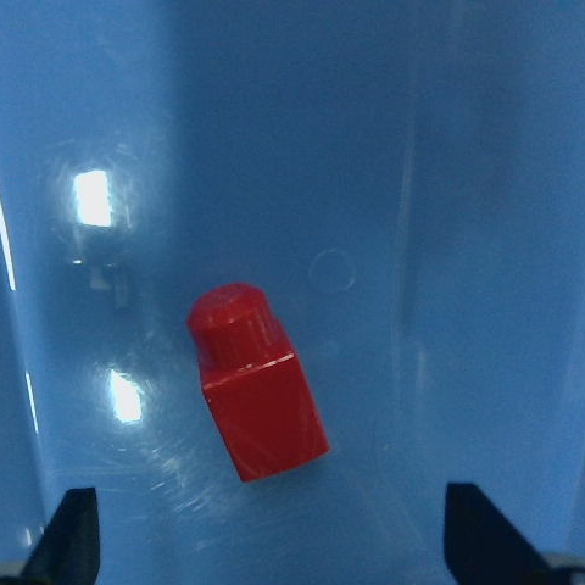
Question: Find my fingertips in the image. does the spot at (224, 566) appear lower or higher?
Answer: In the image, the spot at (224, 566) appears lower than the fingertips.

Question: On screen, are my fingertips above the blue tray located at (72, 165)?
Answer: No.

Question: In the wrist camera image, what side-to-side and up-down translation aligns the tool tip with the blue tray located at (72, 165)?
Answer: Jog 5.9 centimeters left and 9.5 centimeters up.

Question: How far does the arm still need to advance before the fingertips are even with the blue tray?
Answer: 2.2 centimeters or so.

